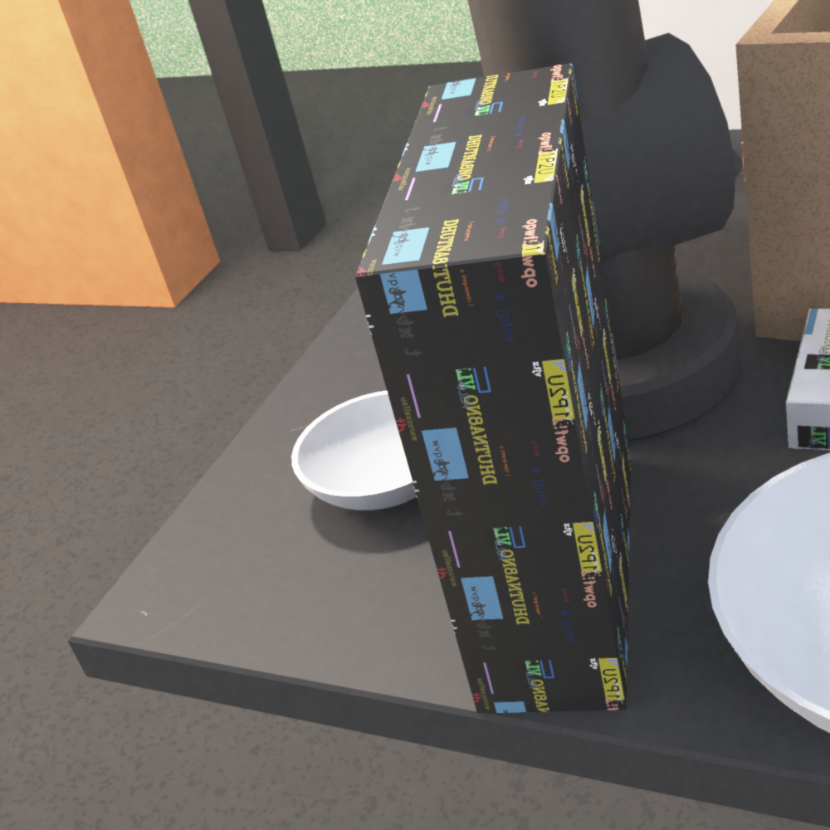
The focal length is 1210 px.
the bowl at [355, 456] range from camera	67cm
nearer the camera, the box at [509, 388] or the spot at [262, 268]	the box at [509, 388]
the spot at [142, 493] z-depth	217cm
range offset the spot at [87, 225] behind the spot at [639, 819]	130cm
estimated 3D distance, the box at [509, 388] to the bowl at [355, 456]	27cm
